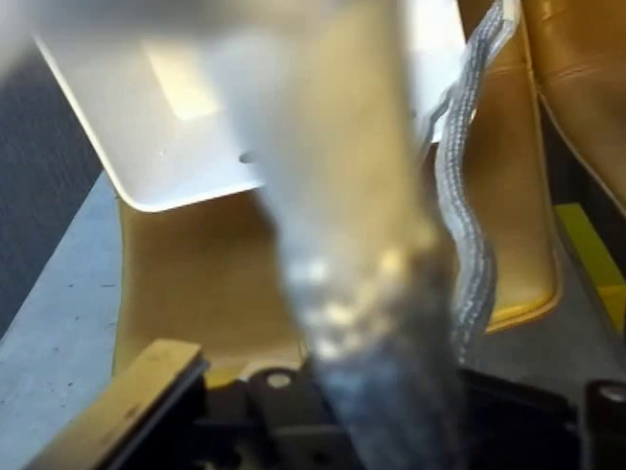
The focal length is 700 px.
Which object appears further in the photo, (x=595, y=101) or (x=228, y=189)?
(x=595, y=101)

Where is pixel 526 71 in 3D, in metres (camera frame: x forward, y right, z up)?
(0.647, 0.183, 0.141)

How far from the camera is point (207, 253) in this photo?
2.128 feet

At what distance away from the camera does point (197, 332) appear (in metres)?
0.593

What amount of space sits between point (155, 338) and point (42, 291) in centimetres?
47.6

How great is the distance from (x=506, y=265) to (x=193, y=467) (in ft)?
1.528

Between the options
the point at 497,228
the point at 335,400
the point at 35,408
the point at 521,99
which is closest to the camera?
the point at 335,400

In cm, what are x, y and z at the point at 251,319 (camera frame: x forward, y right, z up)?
(58.9, -5.2, -7.2)

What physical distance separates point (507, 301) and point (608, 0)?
0.940 feet

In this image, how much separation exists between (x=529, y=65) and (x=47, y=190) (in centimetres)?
123.6

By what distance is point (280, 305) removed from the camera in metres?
0.590

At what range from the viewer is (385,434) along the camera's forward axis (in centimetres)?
10.6

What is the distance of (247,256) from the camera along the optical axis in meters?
0.636

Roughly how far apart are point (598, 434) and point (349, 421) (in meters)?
0.038

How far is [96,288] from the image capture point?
97.6 cm

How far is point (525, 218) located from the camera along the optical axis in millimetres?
559

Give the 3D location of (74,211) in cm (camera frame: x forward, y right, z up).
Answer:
(161.5, -56.4, 5.7)

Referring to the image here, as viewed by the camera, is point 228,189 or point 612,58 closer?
point 228,189

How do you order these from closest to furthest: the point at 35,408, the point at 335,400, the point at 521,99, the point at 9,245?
1. the point at 335,400
2. the point at 521,99
3. the point at 35,408
4. the point at 9,245

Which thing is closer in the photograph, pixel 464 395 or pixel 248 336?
pixel 464 395

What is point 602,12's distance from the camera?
0.638 m

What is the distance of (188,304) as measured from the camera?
24.24 inches

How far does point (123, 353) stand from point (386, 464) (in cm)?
54.4
